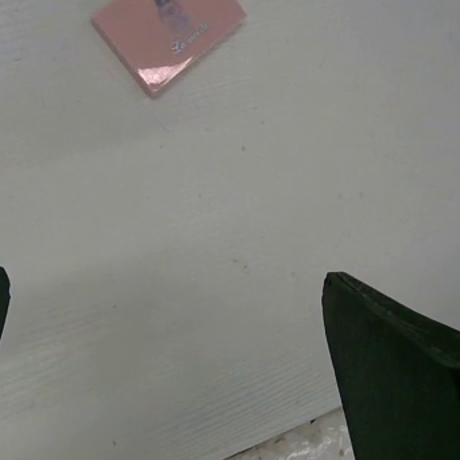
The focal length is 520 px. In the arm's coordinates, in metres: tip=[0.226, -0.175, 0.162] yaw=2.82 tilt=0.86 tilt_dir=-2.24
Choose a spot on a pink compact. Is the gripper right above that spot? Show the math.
Pink compact: pixel (168, 15)
Spot straight below the gripper: (71, 229)
Offset right in the image ≈ 0.051 m
Offset up in the image ≈ 0.115 m
Image right, in the arm's axes = (cos(yaw), sin(yaw)) = (cos(2.82), sin(2.82)) = (-0.949, 0.316)
Image up, in the arm's axes = (-sin(yaw), cos(yaw)) = (-0.316, -0.949)
Move = offset right * image right + offset up * image up = 0.051 * (-0.949, 0.316) + 0.115 * (-0.316, -0.949) = (-0.085, -0.093) m
New position = tip + move = (0.226, -0.175) + (-0.085, -0.093) = (0.141, -0.268) m
Length of the move = sqrt((-0.085)^2 + (-0.093)^2) = 0.126 m
Lined up (within 0.02 m)? 0.126 >= 0.02, so no
